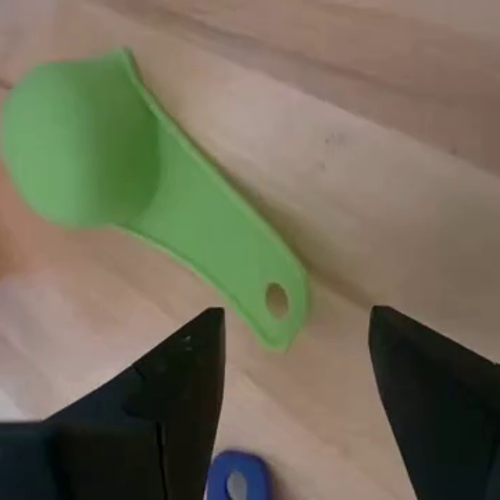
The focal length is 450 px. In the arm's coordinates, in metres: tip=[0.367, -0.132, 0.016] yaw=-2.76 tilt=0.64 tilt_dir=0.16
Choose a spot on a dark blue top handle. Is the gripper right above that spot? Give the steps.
Dark blue top handle: pixel (235, 460)
Going straight down, the gripper lands at: (355, 301)
Offset right in the picture: about -0.043 m
Offset up in the picture: about -0.070 m
Picture right, in the arm's axes = (cos(yaw), sin(yaw)) = (cos(-2.76), sin(-2.76)) = (-0.928, -0.372)
Picture up, in the arm's axes = (-sin(yaw), cos(yaw)) = (0.372, -0.928)
Move = offset right * picture right + offset up * picture up = -0.043 * (-0.928, -0.372) + (-0.070) * (0.372, -0.928) = (0.014, 0.081) m
Goal = tip + move = (0.367, -0.132) + (0.014, 0.081) = (0.381, -0.051) m
Distance to move = sqrt(0.014^2 + 0.081^2) = 0.082 m
Lined up (within 0.02 m)? 0.082 >= 0.02, so no
